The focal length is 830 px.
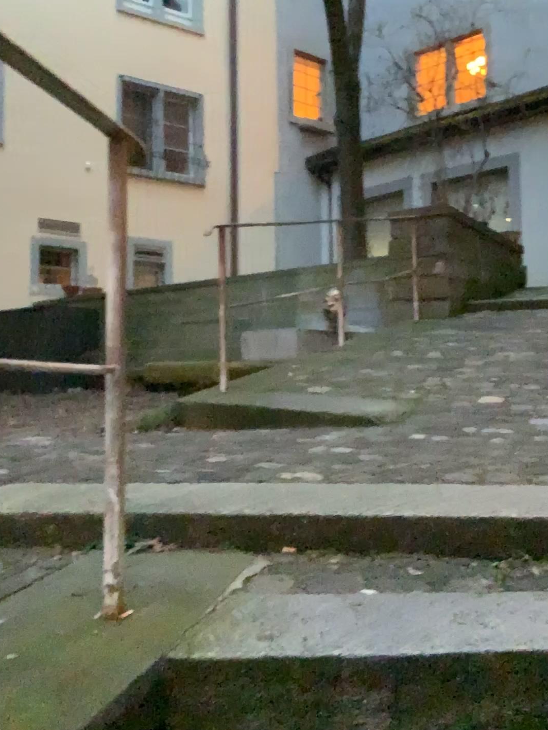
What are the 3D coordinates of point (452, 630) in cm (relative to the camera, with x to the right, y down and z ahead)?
(30, 45, 144)

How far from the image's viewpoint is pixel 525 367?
386cm

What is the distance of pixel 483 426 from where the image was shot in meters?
2.90

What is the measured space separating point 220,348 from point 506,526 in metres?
2.09

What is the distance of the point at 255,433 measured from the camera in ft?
10.1

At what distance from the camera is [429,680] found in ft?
4.43

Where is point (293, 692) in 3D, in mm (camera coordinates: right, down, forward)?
(32, 516, 1339)

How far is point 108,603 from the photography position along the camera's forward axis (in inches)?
59.8

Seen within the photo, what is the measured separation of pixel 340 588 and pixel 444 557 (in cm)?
33

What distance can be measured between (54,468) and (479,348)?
2613mm

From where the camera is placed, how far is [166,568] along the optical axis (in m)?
1.77

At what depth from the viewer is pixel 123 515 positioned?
2038 mm

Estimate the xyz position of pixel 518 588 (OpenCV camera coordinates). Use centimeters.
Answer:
(48, 44, 165)

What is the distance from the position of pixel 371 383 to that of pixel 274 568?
82.7 inches

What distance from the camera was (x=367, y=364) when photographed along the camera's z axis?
4.31m

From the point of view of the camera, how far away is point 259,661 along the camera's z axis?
1.33 metres
